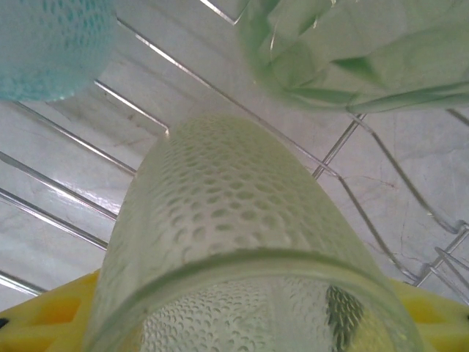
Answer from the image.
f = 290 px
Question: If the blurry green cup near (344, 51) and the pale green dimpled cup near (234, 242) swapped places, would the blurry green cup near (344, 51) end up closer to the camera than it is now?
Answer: Yes

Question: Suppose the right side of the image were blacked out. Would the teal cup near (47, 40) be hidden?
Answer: No

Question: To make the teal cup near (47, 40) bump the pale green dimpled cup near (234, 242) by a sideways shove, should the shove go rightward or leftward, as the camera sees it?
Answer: Rightward

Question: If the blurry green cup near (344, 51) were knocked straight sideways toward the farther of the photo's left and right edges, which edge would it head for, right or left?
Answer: Left

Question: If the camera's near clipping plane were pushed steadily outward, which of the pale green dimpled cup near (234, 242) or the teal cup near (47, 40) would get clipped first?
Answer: The pale green dimpled cup

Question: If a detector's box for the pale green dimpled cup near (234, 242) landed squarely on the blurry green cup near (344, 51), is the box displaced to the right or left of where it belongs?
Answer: Right

